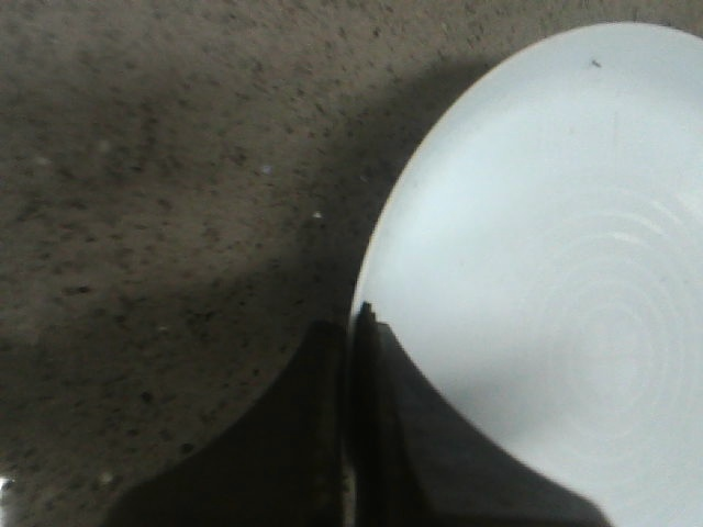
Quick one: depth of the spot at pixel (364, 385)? 10.1 centimeters
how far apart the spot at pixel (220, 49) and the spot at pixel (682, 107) 15.5 centimeters
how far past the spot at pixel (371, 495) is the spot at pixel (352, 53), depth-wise 9.6 centimeters
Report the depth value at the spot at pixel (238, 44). 16.5 centimeters
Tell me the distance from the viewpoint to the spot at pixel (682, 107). 18.6 centimeters
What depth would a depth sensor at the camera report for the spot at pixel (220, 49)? 16.2 centimeters
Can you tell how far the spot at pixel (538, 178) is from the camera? 17.3 centimeters
